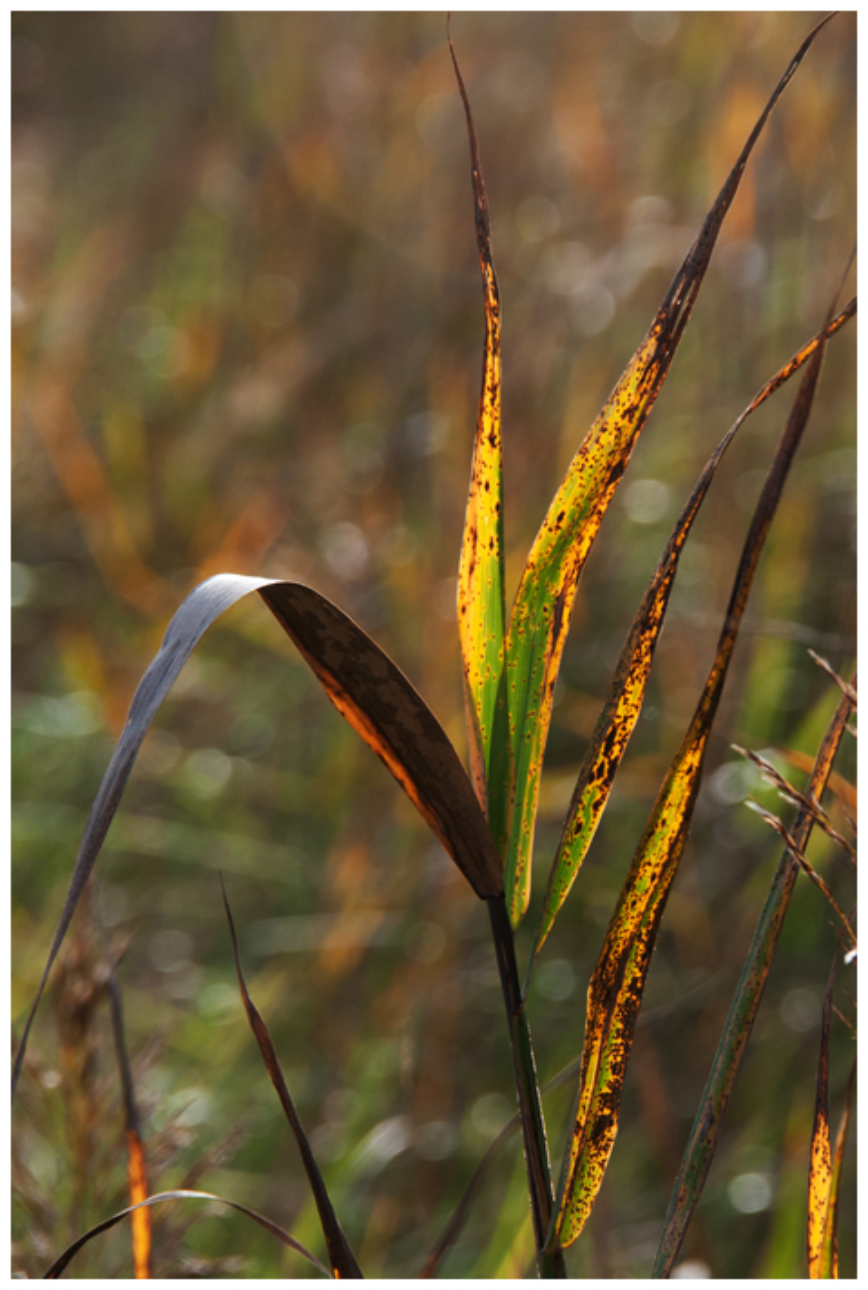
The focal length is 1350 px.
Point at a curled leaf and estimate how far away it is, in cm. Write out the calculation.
Position in the image: (482, 502)
Edge pixels: (450, 40), (482, 807)
Size in the image = sqrt((482 - 450)^2 + (807 - 40)^2) = 768 px
Real size ≈ 26.6 cm
Distance from the camera = focal length * real size / size in the image = 1350 * 26.6 / 768 = 46.8 cm
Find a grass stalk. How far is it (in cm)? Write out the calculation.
Position in the image: (743, 1017)
Edge pixels: (656, 1272), (841, 702)
Size in the image = sqrt((841 - 656)^2 + (1272 - 702)^2) = 599 px
Real size ≈ 20.8 cm
Distance from the camera = focal length * real size / size in the image = 1350 * 20.8 / 599 = 46.9 cm
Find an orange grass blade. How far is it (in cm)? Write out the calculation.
Position in the image: (658, 881)
Edge pixels: (549, 1243), (818, 352)
Size in the image = sqrt((818 - 549)^2 + (1243 - 352)^2) = 931 px
Real size ≈ 31.5 cm
Distance from the camera = focal length * real size / size in the image = 1350 * 31.5 / 931 = 45.7 cm
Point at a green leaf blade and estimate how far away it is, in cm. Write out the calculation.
Position in the image: (580, 533)
Edge pixels: (515, 924), (827, 19)
Size in the image = sqrt((827 - 515)^2 + (924 - 19)^2) = 957 px
Real size ≈ 32.4 cm
Distance from the camera = focal length * real size / size in the image = 1350 * 32.4 / 957 = 45.7 cm
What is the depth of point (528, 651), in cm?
46.4
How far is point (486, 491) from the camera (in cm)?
45.9
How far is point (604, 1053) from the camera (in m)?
0.456
